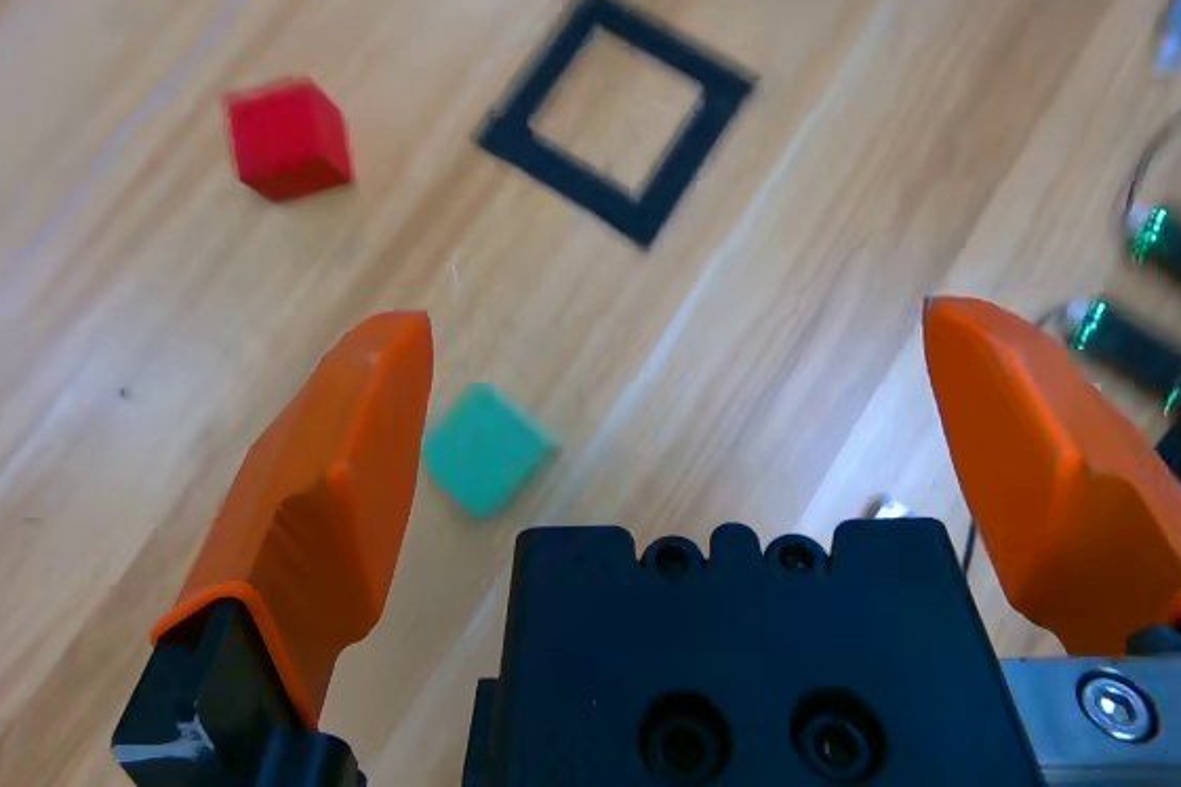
Does a tool sliding straight from the red cube at column 289, row 139 to the green cube at column 487, row 449 move toward the image's left edge? no
If this photo were mirrored by mistake, on which side of the green cube at column 487, row 449 would the red cube at column 289, row 139 appear, left or right? right
